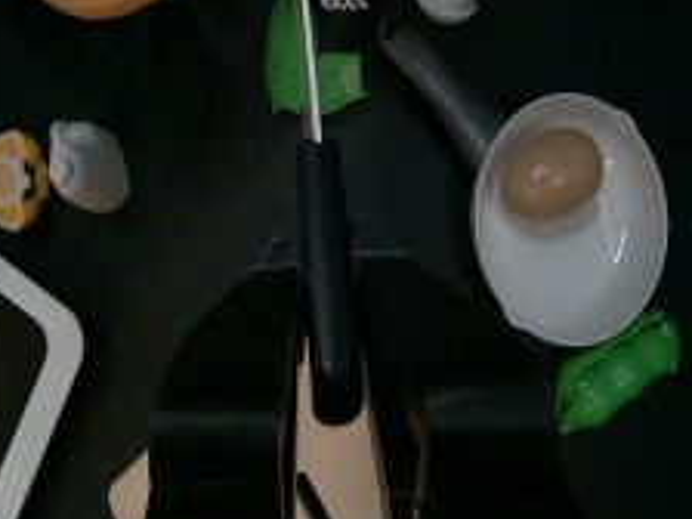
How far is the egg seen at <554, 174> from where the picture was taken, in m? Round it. ~0.28 m
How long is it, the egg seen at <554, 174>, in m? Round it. ~0.05 m
